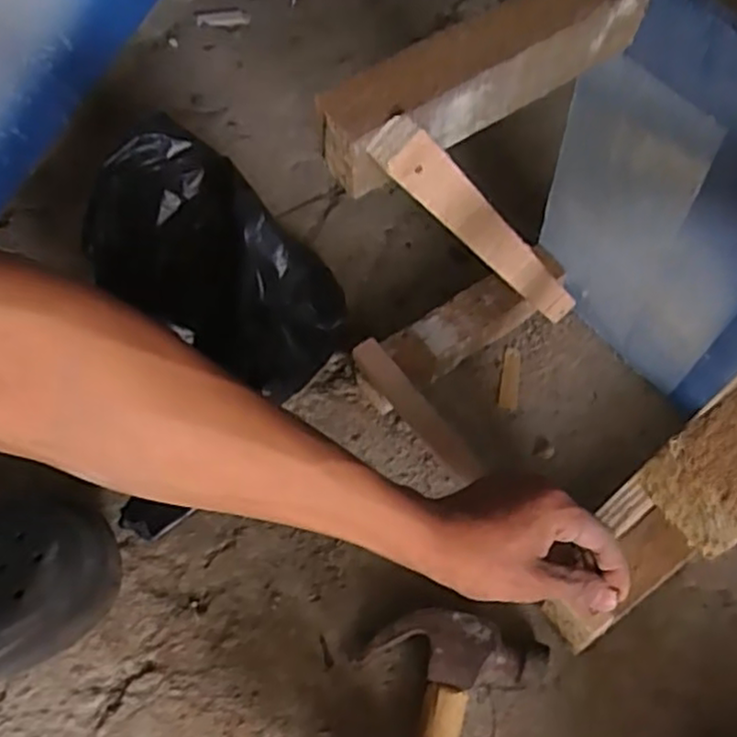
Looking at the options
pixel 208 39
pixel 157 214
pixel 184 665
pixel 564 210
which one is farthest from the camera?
pixel 208 39

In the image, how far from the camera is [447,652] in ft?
1.50

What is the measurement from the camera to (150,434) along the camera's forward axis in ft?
1.02

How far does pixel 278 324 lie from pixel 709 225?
32.0cm

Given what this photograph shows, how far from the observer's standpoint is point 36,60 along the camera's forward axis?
2.255ft

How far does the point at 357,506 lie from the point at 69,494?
257mm

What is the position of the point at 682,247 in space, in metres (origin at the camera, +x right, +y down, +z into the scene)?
(0.217, -0.083, 0.471)

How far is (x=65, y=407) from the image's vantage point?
0.30 m

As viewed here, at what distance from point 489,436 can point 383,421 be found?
0.09 meters

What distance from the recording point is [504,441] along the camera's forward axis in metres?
0.56

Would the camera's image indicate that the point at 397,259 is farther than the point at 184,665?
Yes

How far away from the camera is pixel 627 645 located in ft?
1.56

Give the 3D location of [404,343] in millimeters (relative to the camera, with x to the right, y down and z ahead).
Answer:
(31, -20, 571)

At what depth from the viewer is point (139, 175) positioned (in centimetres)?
58.6

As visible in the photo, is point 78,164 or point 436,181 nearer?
point 436,181

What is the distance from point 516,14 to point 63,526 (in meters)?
0.42

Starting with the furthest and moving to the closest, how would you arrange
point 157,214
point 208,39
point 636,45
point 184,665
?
point 208,39, point 157,214, point 184,665, point 636,45

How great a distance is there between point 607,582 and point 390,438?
219mm

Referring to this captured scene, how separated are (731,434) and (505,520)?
6.77 inches

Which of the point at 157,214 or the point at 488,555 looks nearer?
the point at 488,555

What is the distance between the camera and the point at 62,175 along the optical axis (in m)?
0.69

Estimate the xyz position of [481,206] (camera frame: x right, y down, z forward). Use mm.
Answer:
(67, -95, 409)

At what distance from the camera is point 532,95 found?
15.39 inches
